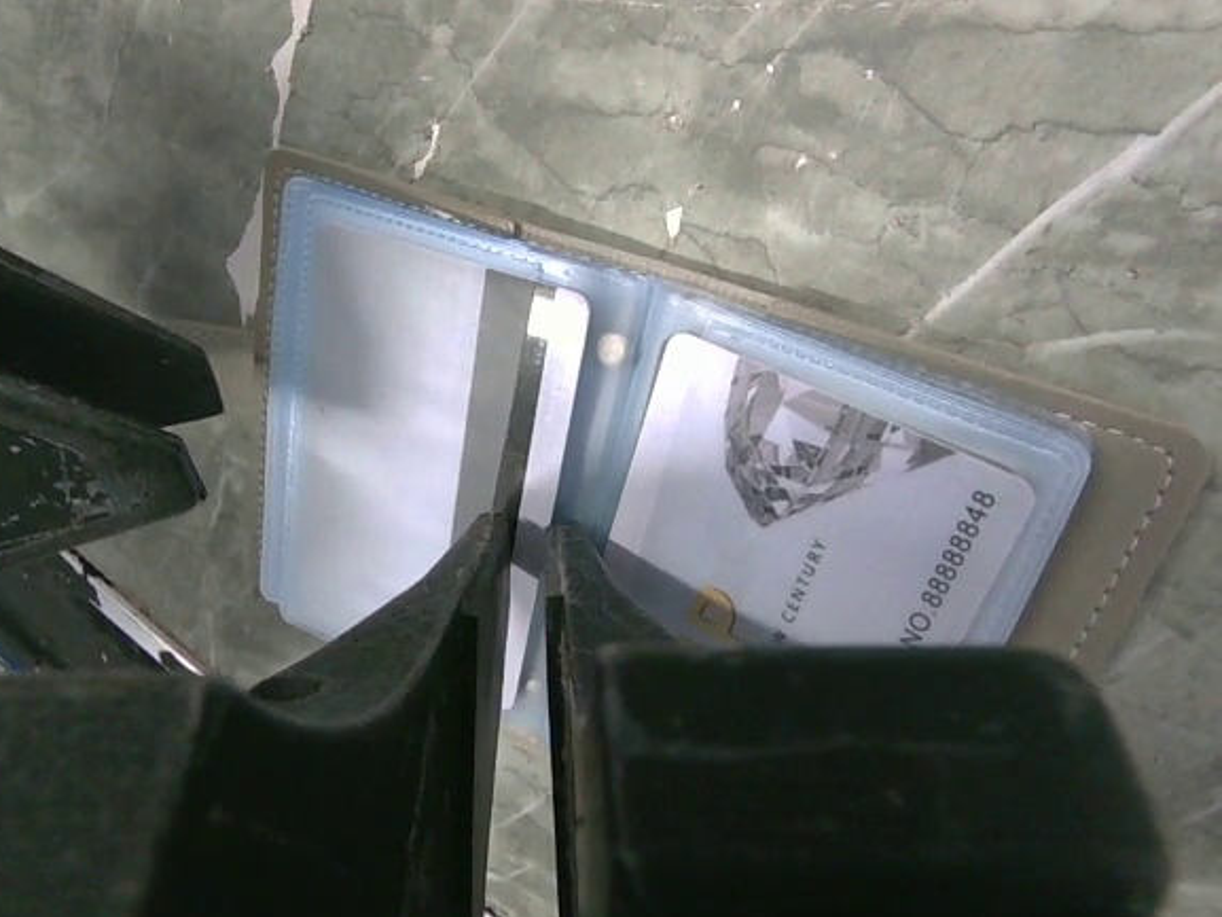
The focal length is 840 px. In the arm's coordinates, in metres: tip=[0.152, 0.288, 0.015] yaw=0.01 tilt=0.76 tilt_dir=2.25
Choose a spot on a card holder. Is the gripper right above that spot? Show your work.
Card holder: at (433, 322)
Where the gripper would land: (562, 513)
Error right in the image ≈ -0.022 m
Error up in the image ≈ 0.035 m
Image right, in the arm's axes = (cos(yaw), sin(yaw)) = (cos(0.01), sin(0.01)) = (1.000, 0.010)
Image up, in the arm's axes = (-sin(yaw), cos(yaw)) = (-0.010, 1.000)
Move = error right × image right + error up × image up = -0.022 × (1.000, 0.010) + 0.035 × (-0.010, 1.000) = (-0.022, 0.035) m
New position = tip + move = (0.152, 0.288) + (-0.022, 0.035) = (0.130, 0.323) m
Length of the move = √((-0.022)² + 0.035²) = 0.041 m
Lined up (within 0.02 m)? 0.041 ≥ 0.02, so no
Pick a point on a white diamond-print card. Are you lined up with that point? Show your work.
White diamond-print card: at (786, 517)
Where the gripper would land: (562, 513)
Error right in the image ≈ 0.043 m
Error up in the image ≈ 0.013 m
Image right, in the arm's axes = (cos(yaw), sin(yaw)) = (cos(0.01), sin(0.01)) = (1.000, 0.010)
Image up, in the arm's axes = (-sin(yaw), cos(yaw)) = (-0.010, 1.000)
Move = error right × image right + error up × image up = 0.043 × (1.000, 0.010) + 0.013 × (-0.010, 1.000) = (0.043, 0.013) m
New position = tip + move = (0.152, 0.288) + (0.043, 0.013) = (0.195, 0.301) m
Length of the move = √(0.043² + 0.013²) = 0.045 m
Lined up (within 0.02 m)? 0.045 ≥ 0.02, so no
